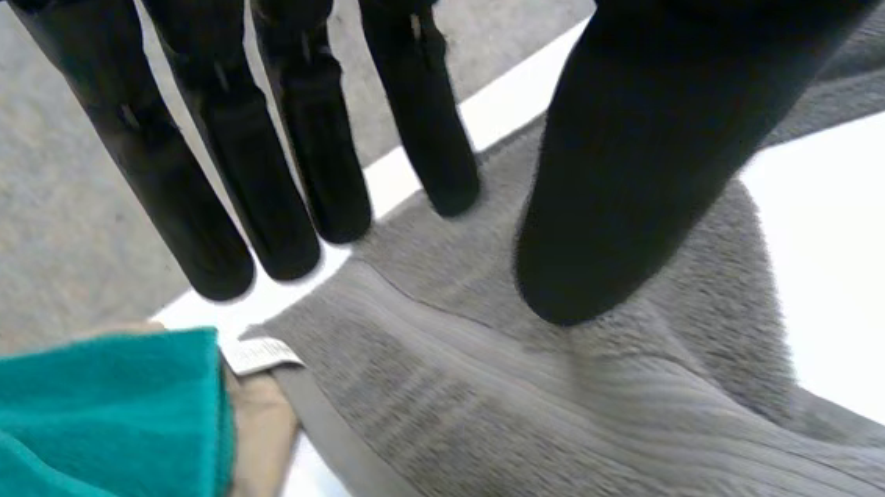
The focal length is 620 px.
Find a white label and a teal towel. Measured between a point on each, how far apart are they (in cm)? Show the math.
White label: at (249, 357), depth: about 36.0 cm
Teal towel: at (61, 475), depth: about 23.6 cm
Difference across the image: about 5.8 cm
Depth difference = 36.0 - 23.6 = 12.4 cm
Total distance = sqrt(difference across the image^2 + depth difference^2) = sqrt(5.8^2 + 12.4^2) = 13.7 cm
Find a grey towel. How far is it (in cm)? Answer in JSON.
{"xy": [502, 400], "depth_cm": 26.6}
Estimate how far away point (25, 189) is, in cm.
55.6
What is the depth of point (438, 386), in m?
0.29
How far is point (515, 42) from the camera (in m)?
0.78
